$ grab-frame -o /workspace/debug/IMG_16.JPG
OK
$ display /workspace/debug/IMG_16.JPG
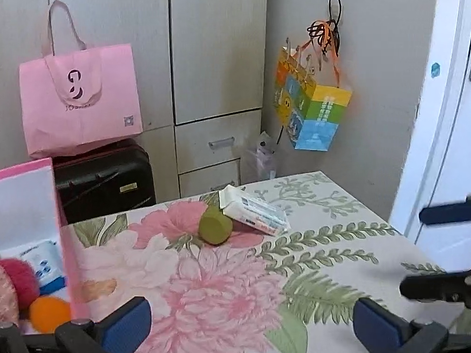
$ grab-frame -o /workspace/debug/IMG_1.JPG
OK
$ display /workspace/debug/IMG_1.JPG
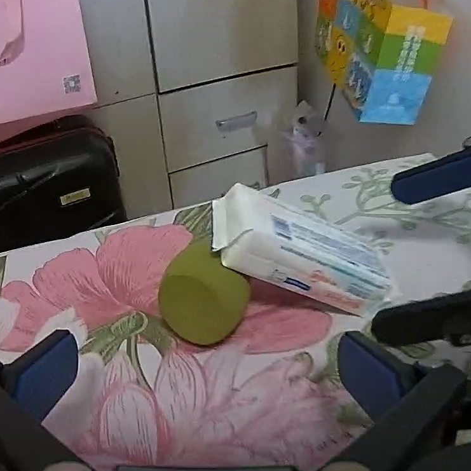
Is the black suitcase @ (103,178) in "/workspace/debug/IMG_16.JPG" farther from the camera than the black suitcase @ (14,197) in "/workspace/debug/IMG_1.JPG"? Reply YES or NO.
YES

